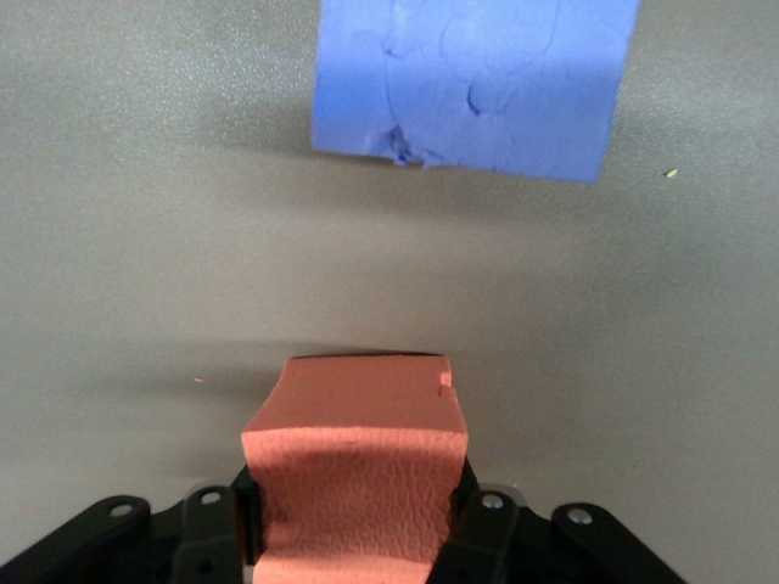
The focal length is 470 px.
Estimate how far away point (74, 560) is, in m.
0.091
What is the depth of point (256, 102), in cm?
14.6
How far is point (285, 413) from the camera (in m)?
0.127
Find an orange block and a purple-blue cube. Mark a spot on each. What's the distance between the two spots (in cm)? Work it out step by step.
Orange block: pixel (357, 475), depth ≈ 12.0 cm
Purple-blue cube: pixel (475, 79), depth ≈ 9.3 cm
Difference across the image ≈ 9.2 cm
Depth difference = 12.0 − 9.3 = 2.7 cm
Total distance = √(difference across the image² + depth difference²) = √(9.2² + 2.7²) = 9.6 cm
